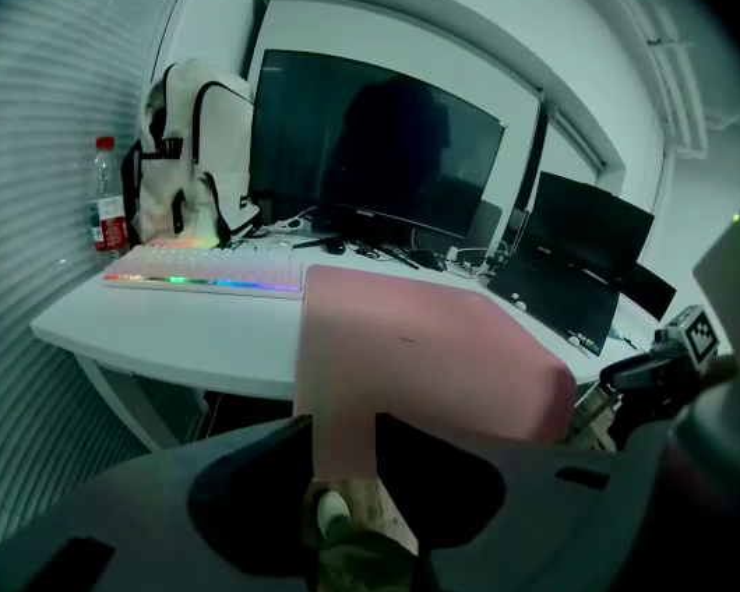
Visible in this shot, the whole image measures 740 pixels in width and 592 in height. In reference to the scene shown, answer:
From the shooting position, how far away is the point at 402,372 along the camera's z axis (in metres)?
0.205

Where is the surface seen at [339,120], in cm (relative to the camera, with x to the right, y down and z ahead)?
(-5.6, -39.8, 40.5)

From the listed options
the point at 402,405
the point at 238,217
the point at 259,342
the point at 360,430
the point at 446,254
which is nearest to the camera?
the point at 360,430

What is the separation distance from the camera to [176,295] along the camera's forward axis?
0.685ft

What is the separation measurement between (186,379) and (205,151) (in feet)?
1.174

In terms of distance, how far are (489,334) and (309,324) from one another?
289 mm

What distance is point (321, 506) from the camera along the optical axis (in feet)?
1.639

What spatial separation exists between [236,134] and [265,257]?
0.905ft

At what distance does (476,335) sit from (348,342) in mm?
213

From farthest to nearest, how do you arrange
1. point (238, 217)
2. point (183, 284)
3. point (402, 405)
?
point (238, 217)
point (183, 284)
point (402, 405)

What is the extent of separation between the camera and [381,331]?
0.847 ft

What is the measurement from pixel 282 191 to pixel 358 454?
0.542 metres

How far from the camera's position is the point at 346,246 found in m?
0.589

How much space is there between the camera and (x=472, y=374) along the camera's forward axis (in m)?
0.230

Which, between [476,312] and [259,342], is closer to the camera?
[259,342]

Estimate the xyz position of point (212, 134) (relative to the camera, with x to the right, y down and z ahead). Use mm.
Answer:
(-255, -285, 256)

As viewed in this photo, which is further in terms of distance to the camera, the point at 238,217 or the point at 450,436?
the point at 238,217

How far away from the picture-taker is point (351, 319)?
26.6 centimetres

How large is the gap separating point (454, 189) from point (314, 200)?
1.205ft

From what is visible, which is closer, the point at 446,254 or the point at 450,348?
the point at 450,348

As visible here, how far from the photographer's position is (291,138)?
405 millimetres

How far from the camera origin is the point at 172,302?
0.643ft

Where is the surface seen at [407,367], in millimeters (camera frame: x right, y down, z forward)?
(40, 74, 213)
